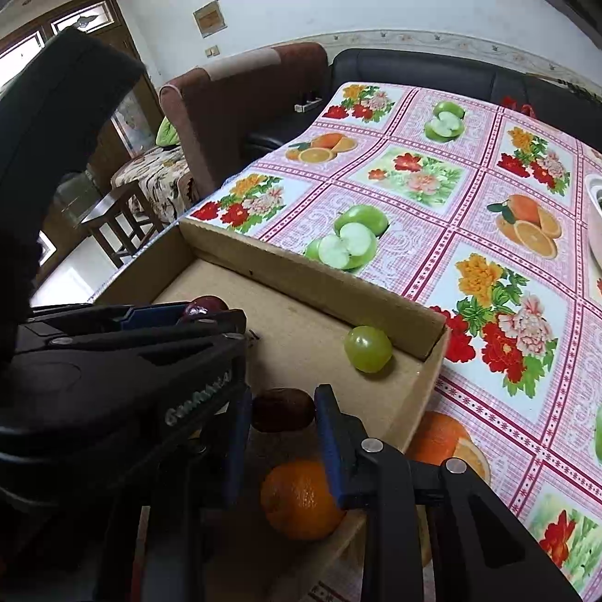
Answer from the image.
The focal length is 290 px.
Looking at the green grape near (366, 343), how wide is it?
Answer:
The physical width of the green grape near (366, 343) comes out to 25 millimetres.
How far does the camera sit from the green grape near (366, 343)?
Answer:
The green grape near (366, 343) appears at a camera distance of 135 millimetres.
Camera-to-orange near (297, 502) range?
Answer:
The orange near (297, 502) has a depth from the camera of 89 millimetres.
